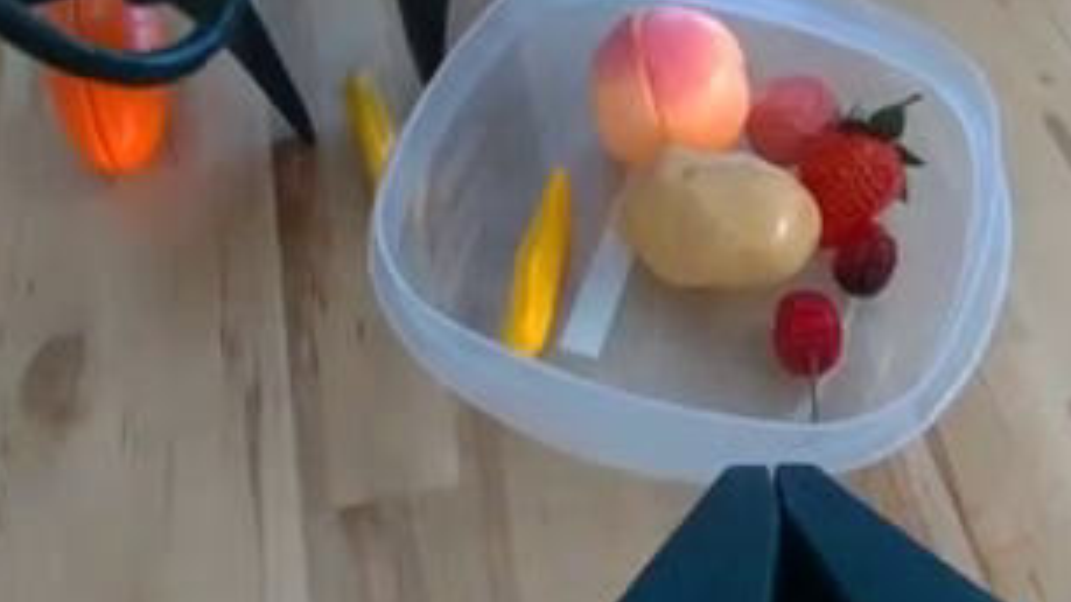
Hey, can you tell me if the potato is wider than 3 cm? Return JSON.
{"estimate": true}
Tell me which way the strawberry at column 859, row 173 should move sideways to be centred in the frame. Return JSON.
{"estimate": "left"}
